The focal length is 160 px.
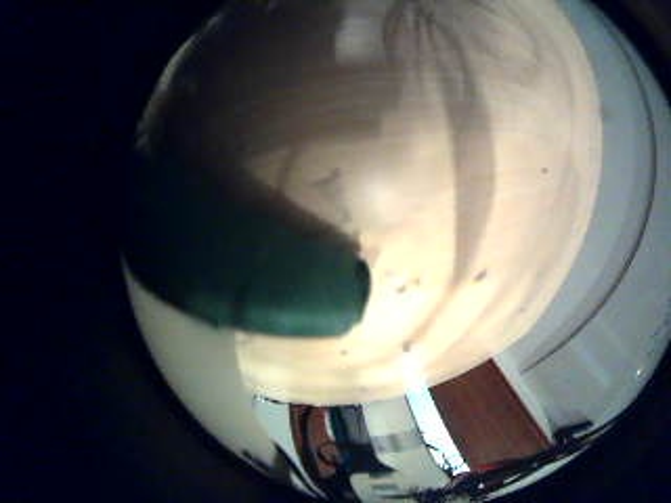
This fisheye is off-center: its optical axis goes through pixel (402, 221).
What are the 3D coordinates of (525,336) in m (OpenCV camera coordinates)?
(0.225, 0.212, 0.196)

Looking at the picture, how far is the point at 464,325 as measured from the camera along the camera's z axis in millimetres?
78

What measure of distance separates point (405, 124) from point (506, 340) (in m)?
0.25

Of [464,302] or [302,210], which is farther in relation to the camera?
[464,302]

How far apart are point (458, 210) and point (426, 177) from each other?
1.4 centimetres

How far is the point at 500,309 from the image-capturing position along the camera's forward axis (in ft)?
0.28

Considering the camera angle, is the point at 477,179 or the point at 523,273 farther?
the point at 523,273

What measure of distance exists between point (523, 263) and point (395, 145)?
8.4cm

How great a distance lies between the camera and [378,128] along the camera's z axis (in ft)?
0.09

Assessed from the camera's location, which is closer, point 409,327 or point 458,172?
point 458,172

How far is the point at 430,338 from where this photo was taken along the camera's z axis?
73mm

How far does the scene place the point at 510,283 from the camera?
0.07 metres

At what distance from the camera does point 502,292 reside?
0.07 m

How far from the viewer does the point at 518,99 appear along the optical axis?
0.03 m

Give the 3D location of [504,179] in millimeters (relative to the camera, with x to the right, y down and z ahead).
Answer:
(31, -13, 42)

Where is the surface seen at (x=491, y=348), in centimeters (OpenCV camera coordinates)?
(10.8, 15.5, 13.9)

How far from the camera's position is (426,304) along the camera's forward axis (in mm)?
57

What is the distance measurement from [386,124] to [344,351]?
0.09m

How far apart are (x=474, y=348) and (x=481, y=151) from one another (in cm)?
16.2

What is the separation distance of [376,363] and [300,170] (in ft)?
0.35

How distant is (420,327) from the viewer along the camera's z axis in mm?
64
